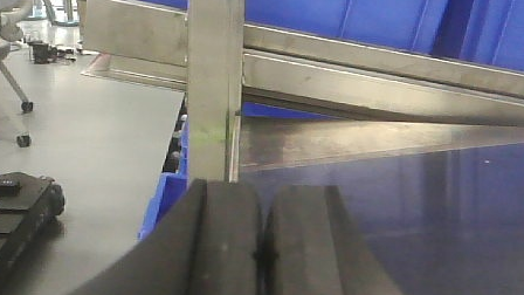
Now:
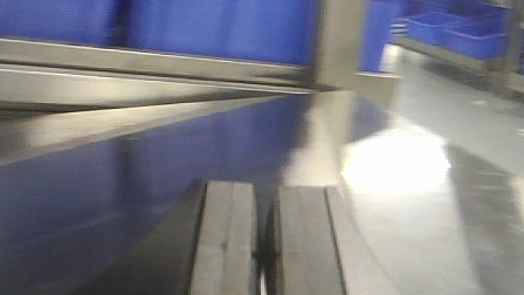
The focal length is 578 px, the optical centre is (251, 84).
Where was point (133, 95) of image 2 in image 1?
[465, 111]
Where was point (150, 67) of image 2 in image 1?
[481, 82]
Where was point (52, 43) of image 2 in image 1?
[386, 49]
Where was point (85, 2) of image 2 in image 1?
[418, 10]
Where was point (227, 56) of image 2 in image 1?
out of view
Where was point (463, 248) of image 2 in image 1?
out of view
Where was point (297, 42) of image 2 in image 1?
out of view
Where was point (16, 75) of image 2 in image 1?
[355, 78]
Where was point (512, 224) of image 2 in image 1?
out of view
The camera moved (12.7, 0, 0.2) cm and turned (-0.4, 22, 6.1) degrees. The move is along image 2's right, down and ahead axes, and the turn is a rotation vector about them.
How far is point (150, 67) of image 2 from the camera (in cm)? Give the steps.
Match in image 1: (481, 82)
Lens distortion: small
Without the rotation = (481, 82) rotated by (0.4, -22, -6.1) degrees = (247, 67)
Shift in x = 247 - 150 = 97 px
Pixels from centre = 247 - 251 = -4 px
Depth = (focal length · move right - pixels from centre · move ahead) / shift = (578 · 12.7 - (-4) · 0.2) / 97 = (7340.6 - (-0.8)) / 97 = 7341.4 / 97 = 75.7 cm
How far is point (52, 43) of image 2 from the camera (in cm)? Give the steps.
Match in image 1: (386, 49)
Lens distortion: small
Without the rotation = (386, 49) rotated by (0.4, -22, -6.1) degrees = (157, 43)
Shift in x = 157 - 52 = 105 px
Pixels from centre = 157 - 251 = -94 px
Depth = (focal length · move right - pixels from centre · move ahead) / shift = (578 · 12.7 - (-94) · 0.2) / 105 = (7340.6 - (-18.8)) / 105 = 7359.4 / 105 = 70.1 cm
